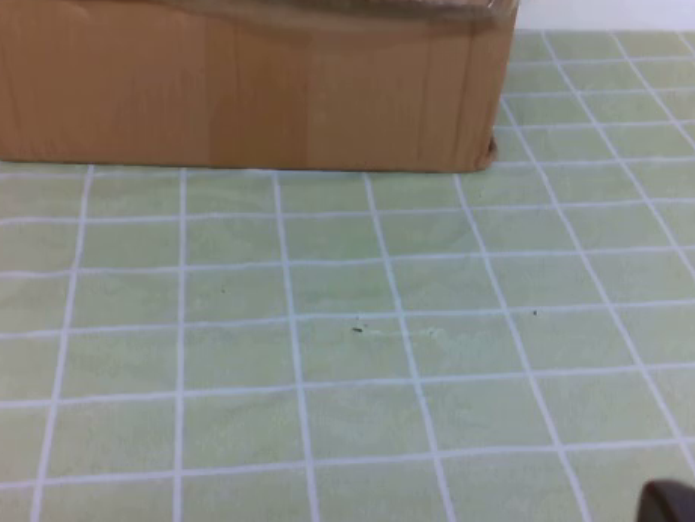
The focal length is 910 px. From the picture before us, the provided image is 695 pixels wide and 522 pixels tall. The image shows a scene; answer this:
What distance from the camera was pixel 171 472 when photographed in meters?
0.330

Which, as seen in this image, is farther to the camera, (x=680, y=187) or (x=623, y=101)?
(x=623, y=101)

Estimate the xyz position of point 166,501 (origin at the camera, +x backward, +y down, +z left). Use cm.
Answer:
(-32.0, 8.5, 6.4)

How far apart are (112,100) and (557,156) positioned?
0.798 ft

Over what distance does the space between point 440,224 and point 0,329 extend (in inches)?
8.39

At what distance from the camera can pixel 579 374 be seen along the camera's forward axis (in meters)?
0.382

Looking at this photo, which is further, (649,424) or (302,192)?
(302,192)

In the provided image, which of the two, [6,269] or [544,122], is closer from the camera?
[6,269]

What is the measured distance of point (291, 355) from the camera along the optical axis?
0.381 meters

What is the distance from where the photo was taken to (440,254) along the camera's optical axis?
441mm

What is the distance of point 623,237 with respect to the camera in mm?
462

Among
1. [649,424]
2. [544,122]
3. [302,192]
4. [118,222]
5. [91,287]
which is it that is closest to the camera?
[649,424]

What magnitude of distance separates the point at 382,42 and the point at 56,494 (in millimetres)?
252

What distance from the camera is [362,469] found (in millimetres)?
335

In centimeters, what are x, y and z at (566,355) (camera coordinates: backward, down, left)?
(-39.0, 4.0, -9.3)

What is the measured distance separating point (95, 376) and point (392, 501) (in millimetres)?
131

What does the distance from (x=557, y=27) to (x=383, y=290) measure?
1.079ft

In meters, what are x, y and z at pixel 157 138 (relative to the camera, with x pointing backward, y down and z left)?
(-0.475, -0.063, 0.098)

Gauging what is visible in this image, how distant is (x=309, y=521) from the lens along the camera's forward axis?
31.7cm

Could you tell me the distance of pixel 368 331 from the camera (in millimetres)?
395

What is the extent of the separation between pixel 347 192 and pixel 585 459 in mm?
196

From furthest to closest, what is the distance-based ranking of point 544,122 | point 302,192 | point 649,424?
point 544,122, point 302,192, point 649,424

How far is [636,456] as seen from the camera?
0.349 meters
